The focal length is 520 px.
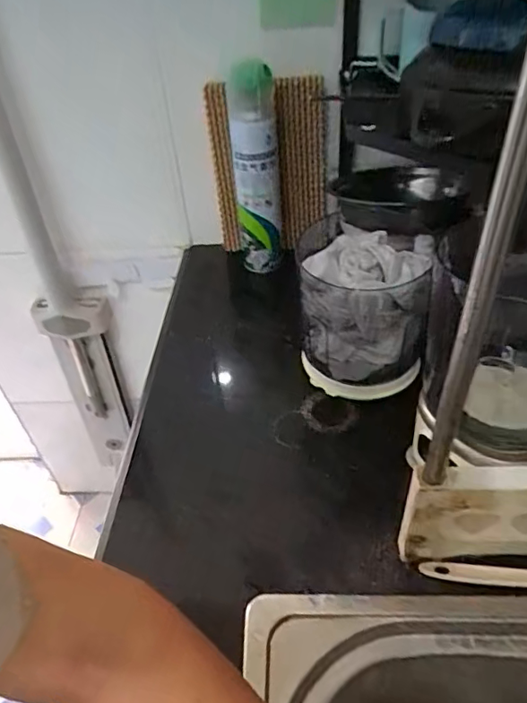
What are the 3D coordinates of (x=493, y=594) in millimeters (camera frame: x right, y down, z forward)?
(199, 209, 447)

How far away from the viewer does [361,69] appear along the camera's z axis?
0.635m

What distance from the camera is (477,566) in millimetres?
461

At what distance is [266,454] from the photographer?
3.531 feet

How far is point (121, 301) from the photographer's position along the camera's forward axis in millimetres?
963

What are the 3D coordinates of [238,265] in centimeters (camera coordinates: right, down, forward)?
(-4.2, -14.5, 87.5)

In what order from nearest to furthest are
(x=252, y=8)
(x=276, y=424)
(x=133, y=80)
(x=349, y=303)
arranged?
(x=349, y=303) < (x=252, y=8) < (x=133, y=80) < (x=276, y=424)

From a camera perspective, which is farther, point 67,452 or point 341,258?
point 67,452

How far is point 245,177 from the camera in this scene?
714 millimetres

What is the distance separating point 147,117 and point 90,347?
0.438 m

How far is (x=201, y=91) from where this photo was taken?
0.696m

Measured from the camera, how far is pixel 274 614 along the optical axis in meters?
0.444

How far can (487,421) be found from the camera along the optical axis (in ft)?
1.475

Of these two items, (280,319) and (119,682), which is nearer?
(119,682)

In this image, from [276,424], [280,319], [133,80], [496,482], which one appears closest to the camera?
[496,482]

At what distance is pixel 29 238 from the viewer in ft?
2.747

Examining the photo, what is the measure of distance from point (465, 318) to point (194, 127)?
0.579 meters

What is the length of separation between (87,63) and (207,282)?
38.4 centimetres

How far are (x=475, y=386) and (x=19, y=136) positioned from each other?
27.38 inches

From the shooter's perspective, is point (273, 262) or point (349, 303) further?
point (273, 262)

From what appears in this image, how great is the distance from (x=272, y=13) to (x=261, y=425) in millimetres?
704

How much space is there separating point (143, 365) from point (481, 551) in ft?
2.429

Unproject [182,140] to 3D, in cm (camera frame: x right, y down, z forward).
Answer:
(-12.1, -31.5, 77.2)
